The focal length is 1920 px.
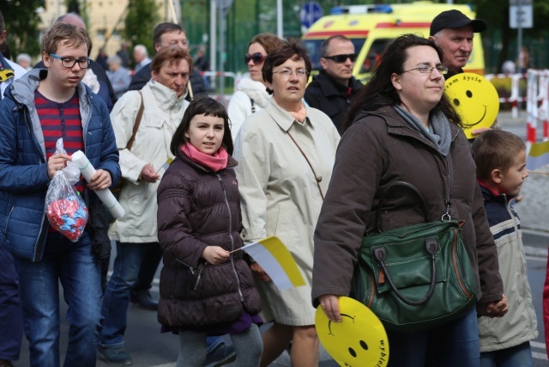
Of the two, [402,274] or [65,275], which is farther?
[65,275]

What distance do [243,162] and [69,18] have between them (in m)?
4.72

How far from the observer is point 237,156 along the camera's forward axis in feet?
33.1

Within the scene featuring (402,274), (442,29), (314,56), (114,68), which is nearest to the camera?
(402,274)

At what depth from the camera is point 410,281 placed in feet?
22.6

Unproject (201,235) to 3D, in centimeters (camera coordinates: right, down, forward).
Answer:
(-35, 25, 911)

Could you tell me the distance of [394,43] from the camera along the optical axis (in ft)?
24.9

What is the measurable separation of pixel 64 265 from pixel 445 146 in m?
2.78

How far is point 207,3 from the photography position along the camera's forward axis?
77.3 meters

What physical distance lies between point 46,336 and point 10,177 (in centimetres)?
92

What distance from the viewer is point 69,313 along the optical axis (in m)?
9.52

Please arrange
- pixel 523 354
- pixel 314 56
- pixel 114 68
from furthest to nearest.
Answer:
pixel 114 68, pixel 314 56, pixel 523 354

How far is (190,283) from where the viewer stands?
9071 mm

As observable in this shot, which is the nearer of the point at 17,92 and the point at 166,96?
the point at 17,92

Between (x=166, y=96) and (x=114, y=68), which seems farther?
(x=114, y=68)

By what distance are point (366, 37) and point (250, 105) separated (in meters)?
22.7

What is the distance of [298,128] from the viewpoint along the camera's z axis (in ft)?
33.8

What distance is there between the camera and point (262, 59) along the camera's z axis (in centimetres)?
1301

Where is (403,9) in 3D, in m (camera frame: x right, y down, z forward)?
(2.46, -3.30, 36.58)

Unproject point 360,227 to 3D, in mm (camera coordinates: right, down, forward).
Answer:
(317, 161, 7062)

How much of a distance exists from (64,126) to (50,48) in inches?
15.1

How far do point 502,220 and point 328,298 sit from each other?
187cm

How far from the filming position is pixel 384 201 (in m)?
7.22
